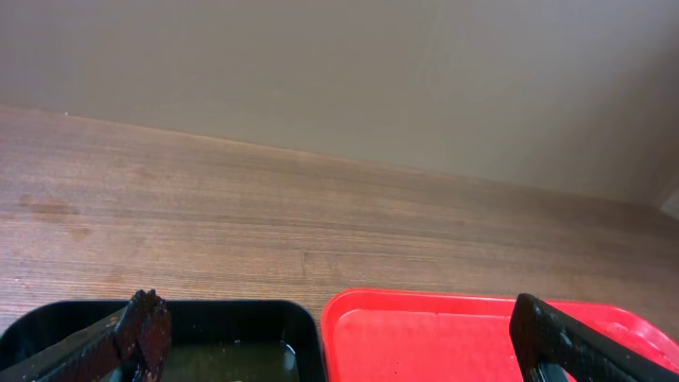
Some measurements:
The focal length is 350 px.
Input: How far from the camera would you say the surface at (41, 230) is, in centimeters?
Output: Approximately 31.8 centimeters
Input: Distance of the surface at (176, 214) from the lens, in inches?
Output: Approximately 15.2 inches
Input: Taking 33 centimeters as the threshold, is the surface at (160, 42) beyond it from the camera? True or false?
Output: True
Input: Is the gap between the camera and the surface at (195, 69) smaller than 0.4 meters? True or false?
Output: False
